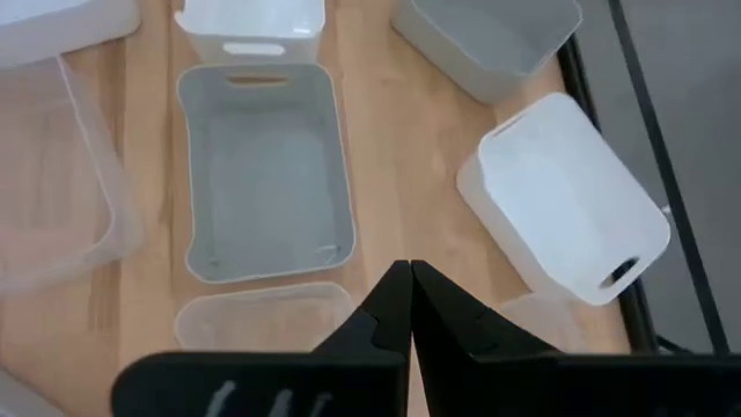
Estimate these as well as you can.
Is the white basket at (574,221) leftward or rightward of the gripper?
Right

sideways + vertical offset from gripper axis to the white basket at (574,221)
22.7 centimetres to the right, then 11.2 centimetres down

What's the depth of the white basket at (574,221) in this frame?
Approx. 44.2 centimetres

